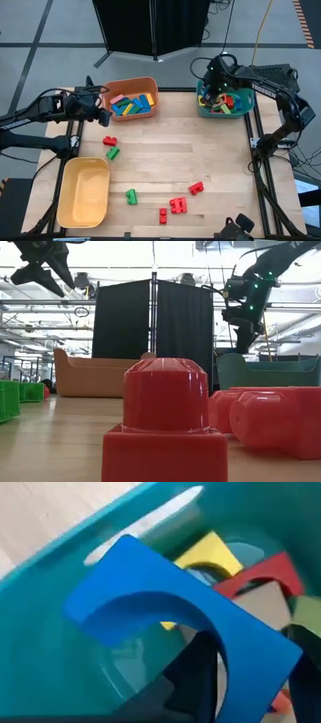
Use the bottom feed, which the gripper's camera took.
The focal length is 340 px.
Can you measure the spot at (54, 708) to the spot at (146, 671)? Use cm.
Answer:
approximately 7.2 cm
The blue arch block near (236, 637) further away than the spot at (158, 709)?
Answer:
yes
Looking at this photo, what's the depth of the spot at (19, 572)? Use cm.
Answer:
approximately 11.7 cm
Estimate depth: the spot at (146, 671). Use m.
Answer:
approximately 0.234 m
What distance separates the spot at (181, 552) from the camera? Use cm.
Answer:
approximately 21.6 cm
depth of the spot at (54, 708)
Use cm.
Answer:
approximately 17.5 cm
